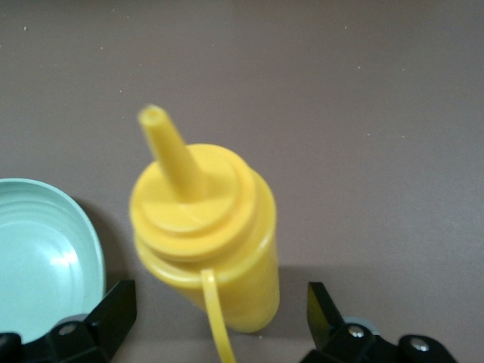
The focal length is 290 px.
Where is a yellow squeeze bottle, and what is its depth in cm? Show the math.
Position in the image: (202, 208)
Edges: (147, 269), (260, 177)
Size in the image = √((260 - 147)² + (269 - 177)²) = 146 px
Actual size ≈ 4.3 cm
Depth = focal length · actual size / size in the image = 290 · 4.3 / 146 = 8.5 cm
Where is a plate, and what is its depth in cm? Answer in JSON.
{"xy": [53, 274], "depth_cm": 22.7}
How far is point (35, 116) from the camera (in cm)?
29.7
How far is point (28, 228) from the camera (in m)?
0.244
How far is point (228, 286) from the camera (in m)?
0.088
